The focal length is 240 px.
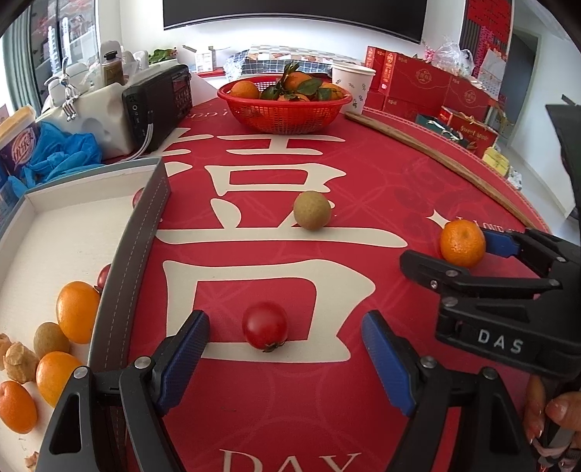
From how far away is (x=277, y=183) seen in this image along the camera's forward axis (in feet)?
0.67

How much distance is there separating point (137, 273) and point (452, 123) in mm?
1559

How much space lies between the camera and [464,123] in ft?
3.42

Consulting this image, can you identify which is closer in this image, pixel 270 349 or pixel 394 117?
pixel 270 349

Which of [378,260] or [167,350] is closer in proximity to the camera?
[167,350]

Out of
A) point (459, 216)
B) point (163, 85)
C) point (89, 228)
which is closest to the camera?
point (89, 228)

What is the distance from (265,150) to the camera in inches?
9.55

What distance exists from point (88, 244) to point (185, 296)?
0.360 ft

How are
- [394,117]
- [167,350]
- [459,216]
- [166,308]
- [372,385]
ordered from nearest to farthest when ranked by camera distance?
[167,350], [372,385], [166,308], [459,216], [394,117]

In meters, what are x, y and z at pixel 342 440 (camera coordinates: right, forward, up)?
(0.026, 0.080, -0.097)

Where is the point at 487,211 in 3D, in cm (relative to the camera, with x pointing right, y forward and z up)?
(23.8, 21.4, 3.5)

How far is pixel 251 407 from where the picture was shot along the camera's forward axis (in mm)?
91

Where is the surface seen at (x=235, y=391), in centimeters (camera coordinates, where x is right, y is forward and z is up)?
(-2.7, 9.5, -7.5)

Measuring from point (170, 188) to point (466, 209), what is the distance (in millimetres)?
297

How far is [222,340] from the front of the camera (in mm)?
112

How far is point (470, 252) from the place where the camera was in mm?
126

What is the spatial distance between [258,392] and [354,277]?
0.291 ft

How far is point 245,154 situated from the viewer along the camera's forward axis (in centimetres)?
23.7

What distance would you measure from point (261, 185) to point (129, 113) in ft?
0.60

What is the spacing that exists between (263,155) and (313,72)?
1.38m

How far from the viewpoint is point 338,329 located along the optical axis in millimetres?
121

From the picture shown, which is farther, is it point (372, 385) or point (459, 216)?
point (459, 216)

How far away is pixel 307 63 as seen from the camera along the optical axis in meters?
1.19
